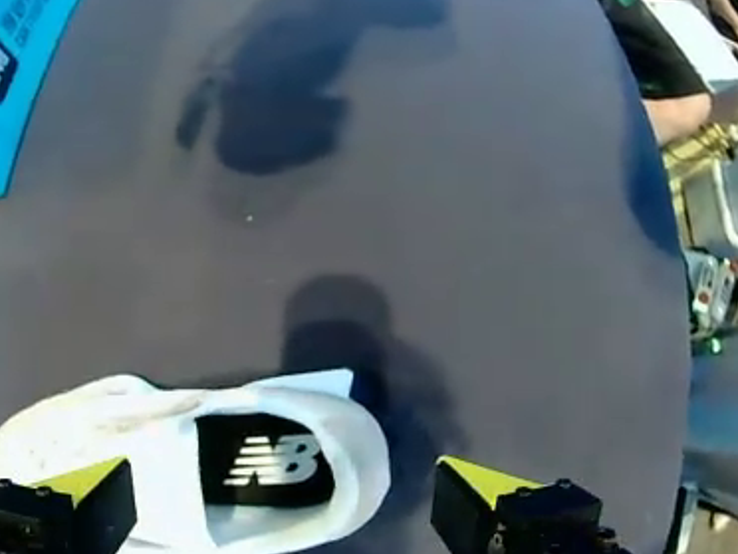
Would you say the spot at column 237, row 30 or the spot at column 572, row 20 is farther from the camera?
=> the spot at column 572, row 20
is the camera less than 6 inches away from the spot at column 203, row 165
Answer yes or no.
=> no
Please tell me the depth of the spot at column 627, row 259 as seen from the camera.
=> approx. 12.6 inches
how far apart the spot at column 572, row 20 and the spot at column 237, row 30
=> approx. 14.7 inches
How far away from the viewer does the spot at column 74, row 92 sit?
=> approx. 11.9 inches
